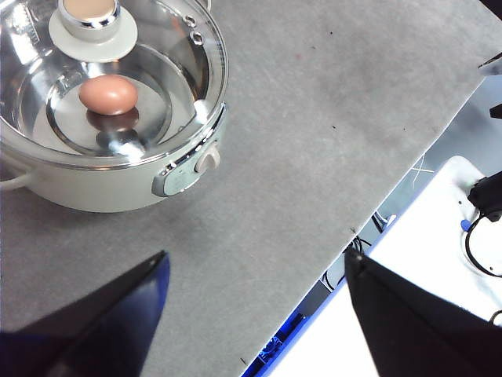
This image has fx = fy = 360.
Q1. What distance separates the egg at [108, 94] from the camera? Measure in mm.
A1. 377 mm.

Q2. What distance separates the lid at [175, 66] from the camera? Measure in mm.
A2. 442 mm.

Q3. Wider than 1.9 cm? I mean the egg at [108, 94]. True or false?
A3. True.

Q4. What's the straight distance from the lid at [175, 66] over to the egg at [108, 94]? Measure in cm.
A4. 10.0 cm.

